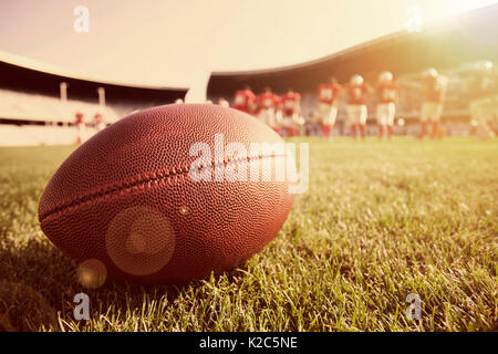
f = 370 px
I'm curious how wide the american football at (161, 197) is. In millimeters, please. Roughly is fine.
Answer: 169 millimeters
